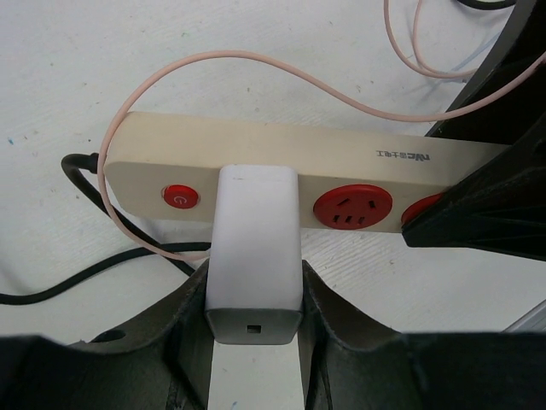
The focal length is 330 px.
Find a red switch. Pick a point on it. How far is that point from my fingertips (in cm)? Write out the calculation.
Where the fingertips would meet: at (260, 262), depth ~ 14.8 cm
Red switch: at (180, 197), depth ~ 14.5 cm
Ahead = object depth - fingertip depth = 14.5 - 14.8 = -0.3 cm
Right of the fingertips ~ -3.5 cm
Down from the fingertips ~ -2.9 cm
Total distance = sqrt(ahead**2 + right**2 + down**2) = sqrt((-0.3)**2 + (-3.5)**2 + (-2.9)**2) = 4.6 cm
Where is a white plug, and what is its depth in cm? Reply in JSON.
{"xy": [254, 248], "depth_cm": 10.8}
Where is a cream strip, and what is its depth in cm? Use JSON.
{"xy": [281, 162], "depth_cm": 13.4}
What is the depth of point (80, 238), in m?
0.254
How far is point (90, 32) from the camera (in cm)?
26.5
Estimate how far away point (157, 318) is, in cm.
8.2
